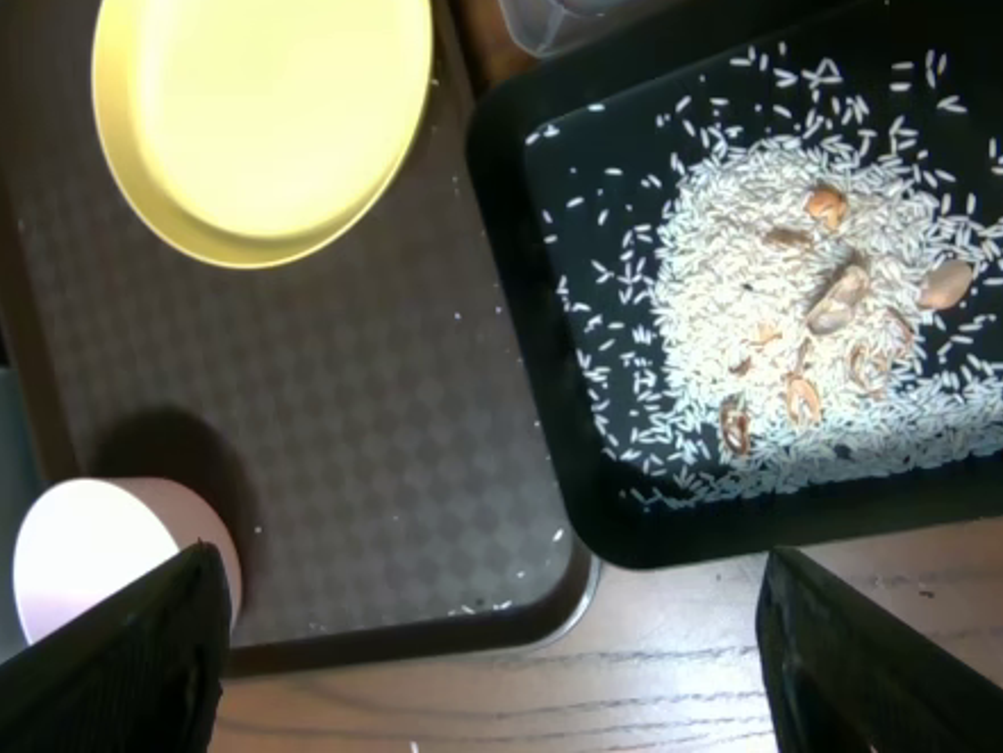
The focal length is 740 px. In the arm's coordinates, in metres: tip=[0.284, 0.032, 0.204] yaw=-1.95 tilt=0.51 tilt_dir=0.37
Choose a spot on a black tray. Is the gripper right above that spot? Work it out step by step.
Black tray: pixel (963, 3)
Going straight down, the gripper lands at: (678, 400)
Offset right in the image: about 0.092 m
Offset up in the image: about 0.141 m
Image right, in the arm's axes = (cos(yaw), sin(yaw)) = (cos(-1.95), sin(-1.95)) = (-0.370, -0.929)
Image up, in the arm's axes = (-sin(yaw), cos(yaw)) = (0.929, -0.370)
Move = offset right * image right + offset up * image up = 0.092 * (-0.370, -0.929) + 0.141 * (0.929, -0.370) = (0.097, -0.138) m
Target = tip + move = (0.284, 0.032) + (0.097, -0.138) = (0.381, -0.106) m
Length of the move = sqrt(0.097^2 + (-0.138)^2) = 0.169 m
Lined up (within 0.02 m)? 0.169 >= 0.02, so no
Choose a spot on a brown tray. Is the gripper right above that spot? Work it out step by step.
Brown tray: pixel (305, 387)
Going straight down, the gripper lands at: (678, 400)
Offset right in the image: about -0.174 m
Offset up in the image: about -0.004 m
Image right, in the arm's axes = (cos(yaw), sin(yaw)) = (cos(-1.95), sin(-1.95)) = (-0.370, -0.929)
Image up, in the arm's axes = (-sin(yaw), cos(yaw)) = (0.929, -0.370)
Move = offset right * image right + offset up * image up = -0.174 * (-0.370, -0.929) + (-0.004) * (0.929, -0.370) = (0.061, 0.163) m
Target = tip + move = (0.284, 0.032) + (0.061, 0.163) = (0.345, 0.195) m
Length of the move = sqrt(0.061^2 + 0.163^2) = 0.174 m
Lined up (within 0.02 m)? 0.174 >= 0.02, so no
